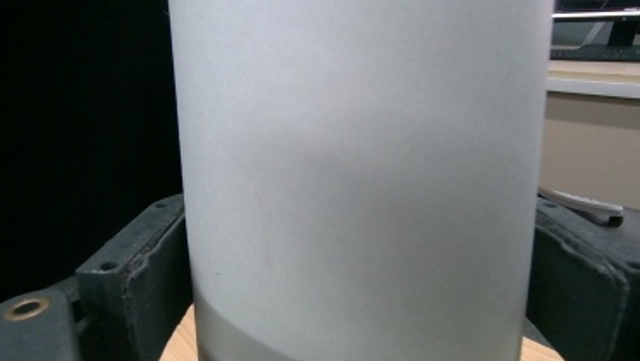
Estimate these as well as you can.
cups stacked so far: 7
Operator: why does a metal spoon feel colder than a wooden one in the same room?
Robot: metal conducts heat away from your hand faster than wood does.
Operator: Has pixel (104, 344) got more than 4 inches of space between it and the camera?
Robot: no
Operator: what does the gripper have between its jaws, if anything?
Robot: it has a big pale grey, smooth-sided object between its jaws.
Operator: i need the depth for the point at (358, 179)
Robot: Its depth is about 2.2 inches.
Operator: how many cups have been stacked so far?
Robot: 7 cups
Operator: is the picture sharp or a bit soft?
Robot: a bit soft
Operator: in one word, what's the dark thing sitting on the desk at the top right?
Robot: keyboard
